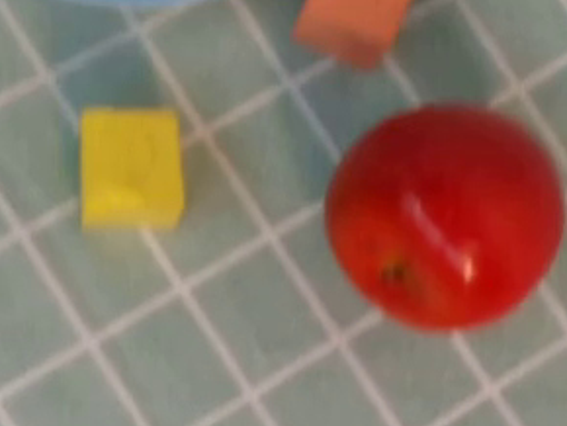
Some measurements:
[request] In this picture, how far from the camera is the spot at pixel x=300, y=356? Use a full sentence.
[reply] The distance between the camera and the spot at pixel x=300, y=356 comes out to 0.45 meters.
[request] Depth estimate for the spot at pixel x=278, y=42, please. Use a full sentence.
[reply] The spot at pixel x=278, y=42 has a depth from the camera of 0.48 meters.
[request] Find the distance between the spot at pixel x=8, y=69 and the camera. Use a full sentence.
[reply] From the lens, the spot at pixel x=8, y=69 is about 0.45 meters away.
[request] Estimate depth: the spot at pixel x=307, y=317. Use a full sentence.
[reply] From the lens, the spot at pixel x=307, y=317 is about 0.46 meters away.
